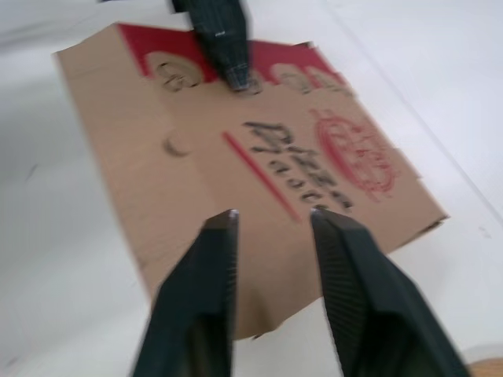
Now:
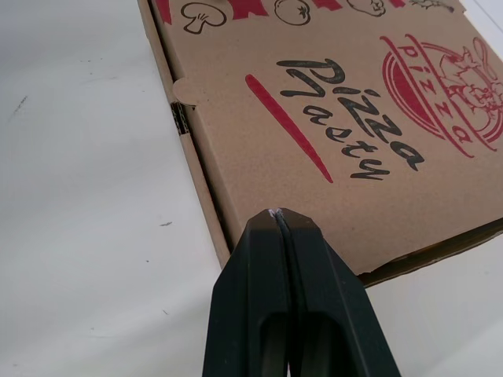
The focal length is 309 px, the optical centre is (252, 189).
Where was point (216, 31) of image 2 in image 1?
[191, 91]
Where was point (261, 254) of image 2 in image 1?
on the gripper
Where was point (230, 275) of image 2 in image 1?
on the gripper
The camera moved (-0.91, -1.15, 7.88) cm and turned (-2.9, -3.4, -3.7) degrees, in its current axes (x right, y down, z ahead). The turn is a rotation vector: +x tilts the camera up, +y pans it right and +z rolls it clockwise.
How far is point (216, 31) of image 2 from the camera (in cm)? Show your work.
Same point in image 1: (191, 91)
Lens distortion: small
Corrected for the turn = (191, 91) rotated by (2.9, 3.4, 3.7) degrees = (216, 71)
Shift in y = 71 - 31 = 40 px
Pixels from centre = 71 - 189 = -118 px
Depth = (focal length · move down - pixels from centre · move ahead) / shift = (309 · (-1.15) - (-118) · 7.88) / 40 = (-355.35 - (-929.84)) / 40 = 574.49 / 40 = 14.4 cm
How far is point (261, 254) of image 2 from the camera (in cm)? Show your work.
Same point in image 1: it moves with the camera, so can't triangulate
Estimated depth ≈ 6.9 cm
